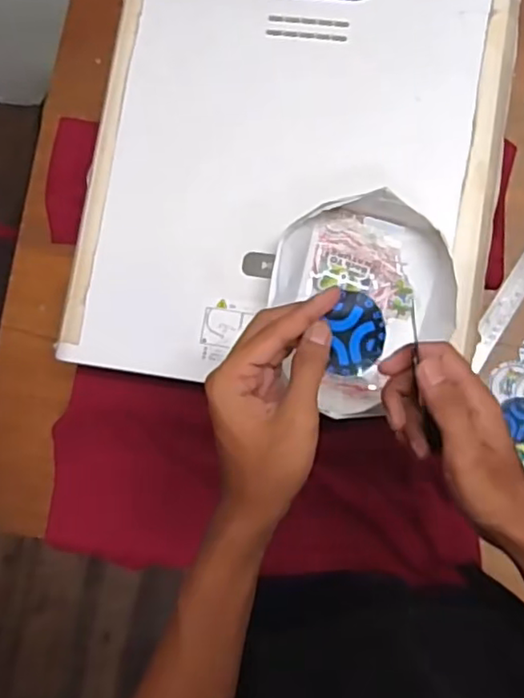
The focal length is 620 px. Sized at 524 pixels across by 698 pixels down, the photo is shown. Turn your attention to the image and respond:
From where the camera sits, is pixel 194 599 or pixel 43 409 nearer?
pixel 194 599

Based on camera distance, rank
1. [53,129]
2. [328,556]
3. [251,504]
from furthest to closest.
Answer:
[53,129], [328,556], [251,504]

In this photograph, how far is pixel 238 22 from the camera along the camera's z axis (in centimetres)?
63.6

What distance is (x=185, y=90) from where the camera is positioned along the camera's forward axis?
636mm

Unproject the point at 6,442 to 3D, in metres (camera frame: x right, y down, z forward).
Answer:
(-0.322, 0.118, 0.803)

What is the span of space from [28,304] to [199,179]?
1.053 ft

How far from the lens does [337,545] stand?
2.424ft

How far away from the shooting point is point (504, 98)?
23.60 inches

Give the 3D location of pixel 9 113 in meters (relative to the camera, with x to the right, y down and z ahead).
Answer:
(-0.728, -0.680, 1.824)

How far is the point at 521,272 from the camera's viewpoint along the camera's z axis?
72.8 centimetres

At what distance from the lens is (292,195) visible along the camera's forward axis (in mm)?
615

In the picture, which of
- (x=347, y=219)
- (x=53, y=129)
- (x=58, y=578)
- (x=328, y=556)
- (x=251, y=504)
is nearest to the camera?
(x=251, y=504)

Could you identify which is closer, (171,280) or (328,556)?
(171,280)

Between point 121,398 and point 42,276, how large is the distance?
224mm

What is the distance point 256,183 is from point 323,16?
0.18 m

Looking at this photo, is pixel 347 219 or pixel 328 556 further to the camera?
pixel 328 556

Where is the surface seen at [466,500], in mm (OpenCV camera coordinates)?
(126, 93, 377)

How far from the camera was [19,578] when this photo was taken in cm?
160.9

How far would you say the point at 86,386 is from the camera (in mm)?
708

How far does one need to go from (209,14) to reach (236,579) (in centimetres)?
55.2

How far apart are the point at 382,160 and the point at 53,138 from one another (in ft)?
1.54

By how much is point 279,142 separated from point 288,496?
0.39 meters

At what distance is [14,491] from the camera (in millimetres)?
812
